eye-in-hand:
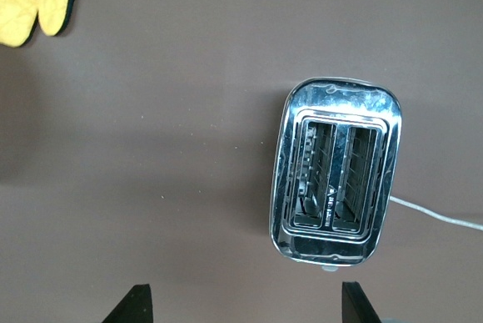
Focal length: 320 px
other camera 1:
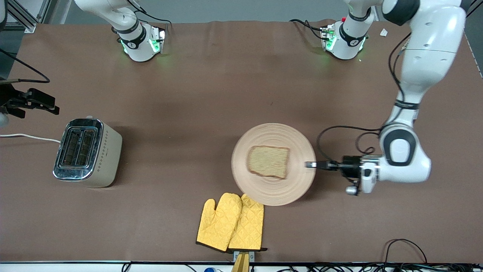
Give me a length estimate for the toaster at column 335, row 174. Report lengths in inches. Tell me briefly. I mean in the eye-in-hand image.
Probably 9.7 inches.
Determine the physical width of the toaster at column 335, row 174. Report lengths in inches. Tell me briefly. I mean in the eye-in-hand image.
Close to 6.2 inches.
